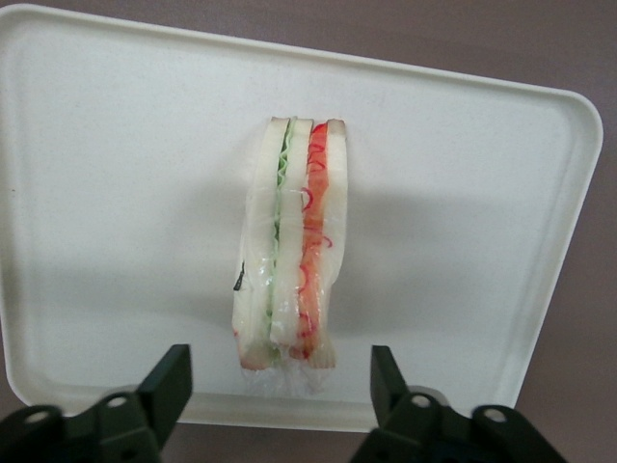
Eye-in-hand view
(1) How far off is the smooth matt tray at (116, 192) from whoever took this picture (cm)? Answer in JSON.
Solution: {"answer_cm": 23.5}
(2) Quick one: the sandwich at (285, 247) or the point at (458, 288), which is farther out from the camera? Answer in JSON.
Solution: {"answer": "point at (458, 288)"}
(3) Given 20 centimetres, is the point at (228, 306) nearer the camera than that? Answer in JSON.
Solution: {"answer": false}
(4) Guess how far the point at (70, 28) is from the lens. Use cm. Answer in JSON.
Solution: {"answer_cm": 20.8}
